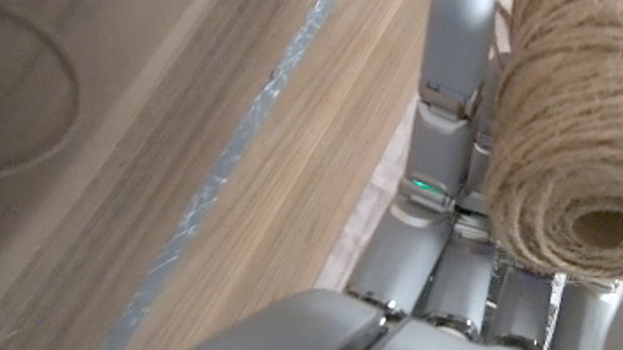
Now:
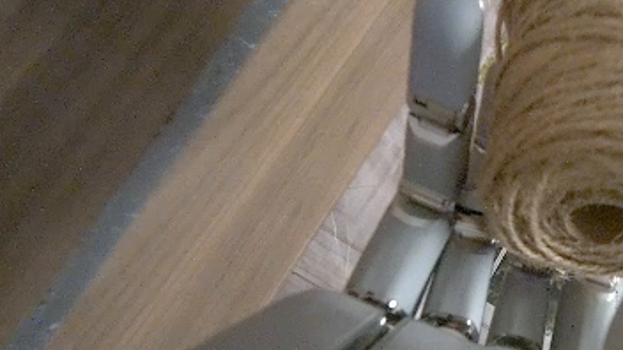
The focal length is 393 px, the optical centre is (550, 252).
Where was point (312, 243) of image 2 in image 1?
hidden
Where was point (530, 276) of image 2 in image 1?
on the gripper
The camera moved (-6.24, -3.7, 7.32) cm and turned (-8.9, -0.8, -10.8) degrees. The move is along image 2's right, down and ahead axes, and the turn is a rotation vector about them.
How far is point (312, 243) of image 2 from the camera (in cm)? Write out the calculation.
Match in image 1: hidden, so can't triangulate
Depth: about 41.5 cm
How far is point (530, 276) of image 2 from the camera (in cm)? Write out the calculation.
Match in image 1: it moves with the camera, so can't triangulate
Depth: about 12.8 cm
